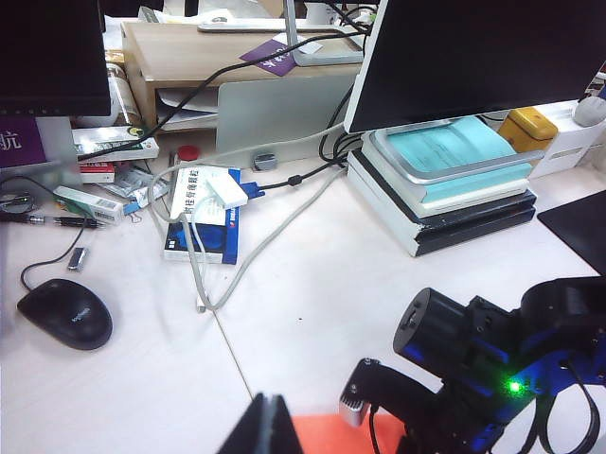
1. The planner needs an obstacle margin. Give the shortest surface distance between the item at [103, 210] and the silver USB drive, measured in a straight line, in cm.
5.4 cm
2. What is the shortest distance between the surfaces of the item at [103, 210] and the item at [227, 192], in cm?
12.5 cm
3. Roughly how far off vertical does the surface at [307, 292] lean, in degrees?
90°
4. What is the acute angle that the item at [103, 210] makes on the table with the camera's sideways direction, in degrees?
11°
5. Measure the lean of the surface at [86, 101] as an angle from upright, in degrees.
12°
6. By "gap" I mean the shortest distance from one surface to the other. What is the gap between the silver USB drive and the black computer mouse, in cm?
3.6 cm
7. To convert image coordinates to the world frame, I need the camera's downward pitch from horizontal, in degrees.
45°
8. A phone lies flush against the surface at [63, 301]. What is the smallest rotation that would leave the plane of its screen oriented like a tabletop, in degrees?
8°
